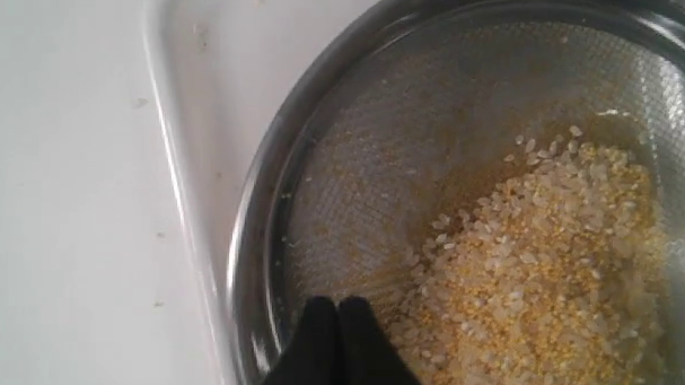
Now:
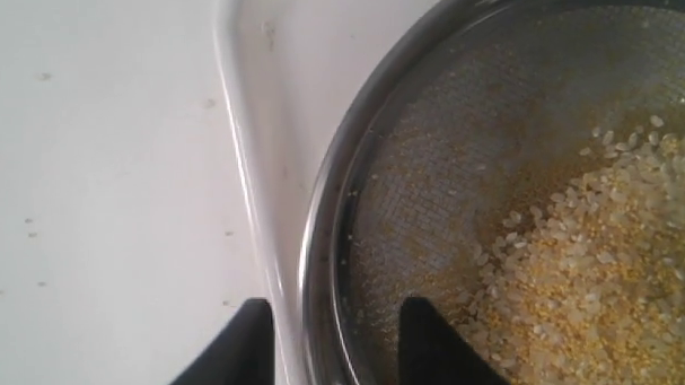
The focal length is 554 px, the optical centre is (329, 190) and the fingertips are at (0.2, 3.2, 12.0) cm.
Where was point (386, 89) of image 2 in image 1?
[318, 94]
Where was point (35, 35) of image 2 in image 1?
out of view
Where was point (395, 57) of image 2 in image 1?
[324, 62]
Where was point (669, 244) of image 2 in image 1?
[587, 246]
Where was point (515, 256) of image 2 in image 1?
[444, 257]
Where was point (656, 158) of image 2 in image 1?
[574, 165]
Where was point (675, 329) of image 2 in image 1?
[592, 324]
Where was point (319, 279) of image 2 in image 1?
[250, 278]
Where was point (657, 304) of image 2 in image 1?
[575, 302]
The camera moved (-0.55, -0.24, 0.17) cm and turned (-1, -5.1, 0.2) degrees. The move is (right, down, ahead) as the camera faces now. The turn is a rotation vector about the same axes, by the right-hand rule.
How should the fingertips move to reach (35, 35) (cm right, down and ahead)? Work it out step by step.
Match in image 1: out of view, so can't triangulate
Estimated depth ≈ 19.9 cm
Right of the camera ≈ -10.4 cm
Down from the camera ≈ -5.5 cm
Offset = (right, down, depth) − fingertips = (-10.4, -5.5, 19.9) − (0.2, 3.2, 12.0) = (-10.6, -8.7, 7.9) cm
Between the fingers? no
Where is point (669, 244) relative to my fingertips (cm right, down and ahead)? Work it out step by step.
Match in image 1: (587, 246)
Lens distortion: small
Without the rotation = (587, 246) rotated by (1, 5.1, -0.2) degrees = (649, 238)
Shift in x = 649 − 669 = -20 px
Pixels from centre = 649 − 329 = 320 px
Depth = (focal length × move right − pixels from centre × move ahead) ÷ shift = (554 × (-0.55) − 320 × 0.17) ÷ (-20) = (-304.7 − 54.4) ÷ (-20) = -359.1 ÷ (-20) = 18.0 cm
Right of the camera = (x − centre x) × depth ÷ focal length = (669 − 329) × 18.0 ÷ 554 = 11.0 cm
Down from the camera = (y − centre y) × depth ÷ focal length = (244 − 190) × 18.0 ÷ 554 = 1.8 cm
Offset = (right, down, depth) − fingertips = (11.0, 1.8, 18.0) − (0.2, 3.2, 12.0) = (10.8, -1.4, 6.0) cm
Between the fingers? no
